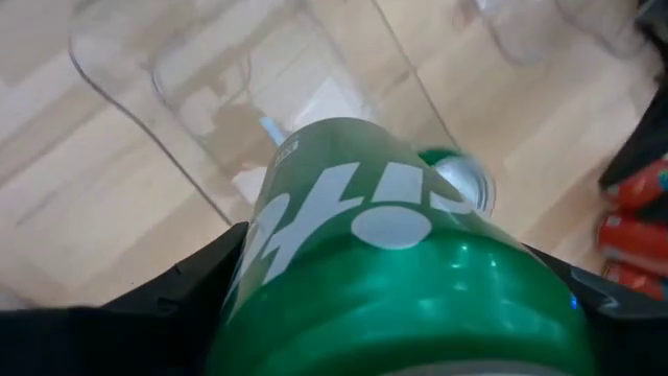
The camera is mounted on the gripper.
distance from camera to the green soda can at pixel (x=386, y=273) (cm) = 5
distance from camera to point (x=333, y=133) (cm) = 12
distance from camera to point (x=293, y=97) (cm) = 30
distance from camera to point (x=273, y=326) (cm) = 5
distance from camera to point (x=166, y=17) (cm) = 26
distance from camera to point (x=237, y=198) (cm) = 30
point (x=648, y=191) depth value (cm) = 37
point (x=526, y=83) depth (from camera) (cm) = 36
